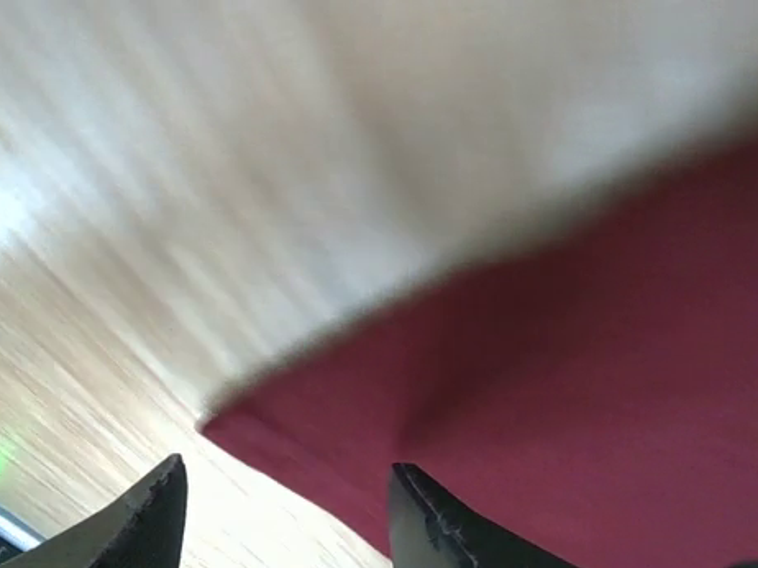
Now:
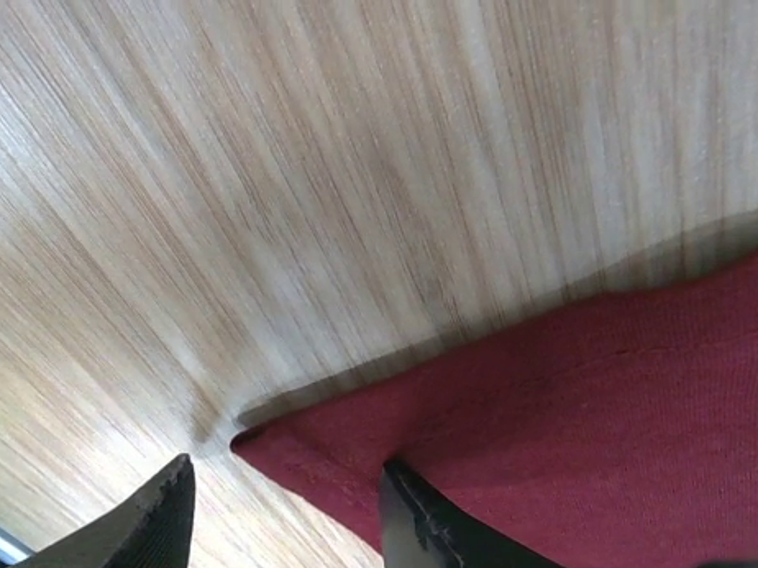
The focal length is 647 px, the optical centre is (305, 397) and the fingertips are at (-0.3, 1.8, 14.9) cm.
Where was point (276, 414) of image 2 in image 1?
[233, 395]
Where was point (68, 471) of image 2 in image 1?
[72, 468]
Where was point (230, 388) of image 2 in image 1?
[183, 376]
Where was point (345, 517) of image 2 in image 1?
[317, 497]
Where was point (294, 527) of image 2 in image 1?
[272, 511]
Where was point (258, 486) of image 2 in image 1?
[229, 470]
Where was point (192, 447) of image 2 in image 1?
[167, 437]
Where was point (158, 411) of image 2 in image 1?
[130, 403]
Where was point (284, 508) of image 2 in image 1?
[258, 491]
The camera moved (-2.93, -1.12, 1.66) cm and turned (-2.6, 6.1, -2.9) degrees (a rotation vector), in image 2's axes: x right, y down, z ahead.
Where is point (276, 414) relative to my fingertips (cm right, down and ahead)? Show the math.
In image 1: (233, 395)
Lens distortion: small
Without the rotation = (233, 395) rotated by (2.6, -6.1, 2.9) degrees = (163, 360)
Shift in x = 163 - 276 = -113 px
Pixels from centre = 163 - 305 = -142 px
Depth = (focal length · move right - pixels from centre · move ahead) / shift = (647 · (-2.93) - (-142) · 1.66) / (-113) = (-1895.71 - (-235.72)) / (-113) = -1659.99 / (-113) = 14.7 cm
Right of the camera = (x - centre x) · depth / focal length = (276 - 305) · 14.7 / 647 = -0.7 cm
Down from the camera = (y - centre y) · depth / focal length = (414 - 397) · 14.7 / 647 = 0.4 cm
From the fingertips = (right, down, depth) - fingertips = (-0.7, 0.4, 14.7) - (-0.3, 1.8, 14.9) = (-0.4, -1.4, -0.2) cm
Would closing now pinch that exact spot? maybe
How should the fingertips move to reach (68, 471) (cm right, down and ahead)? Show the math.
In image 1: (72, 468)
Lens distortion: small
Without the rotation = (72, 468) rotated by (2.6, -6.1, 2.9) degrees = (-11, 427)
Shift in x = -11 - 68 = -79 px
Pixels from centre = -11 - 305 = -316 px
Depth = (focal length · move right - pixels from centre · move ahead) / shift = (647 · (-2.93) - (-316) · 1.66) / (-79) = (-1895.71 - (-524.56)) / (-79) = -1371.15 / (-79) = 17.4 cm
Right of the camera = (x - centre x) · depth / focal length = (68 - 305) · 17.4 / 647 = -6.4 cm
Down from the camera = (y - centre y) · depth / focal length = (471 - 397) · 17.4 / 647 = 2.0 cm
From the fingertips = (right, down, depth) - fingertips = (-6.4, 2.0, 17.4) - (-0.3, 1.8, 14.9) = (-6.1, 0.2, 2.5) cm
Would closing now pinch that exact spot? no
